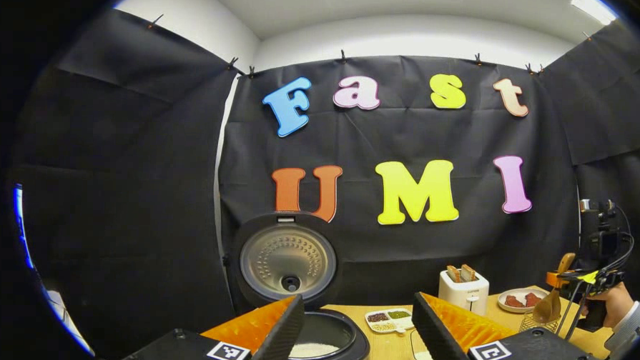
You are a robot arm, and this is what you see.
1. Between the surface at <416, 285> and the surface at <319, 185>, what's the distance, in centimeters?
62.1 cm or so.
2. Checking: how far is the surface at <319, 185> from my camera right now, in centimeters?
Roughly 96.2 cm.
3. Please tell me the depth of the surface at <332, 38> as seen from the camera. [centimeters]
I'd estimate 138.8 cm.
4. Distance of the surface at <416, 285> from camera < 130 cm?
yes
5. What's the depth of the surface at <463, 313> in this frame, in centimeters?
Roughly 8.5 cm from the viewpoint.
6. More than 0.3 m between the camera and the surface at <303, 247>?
yes
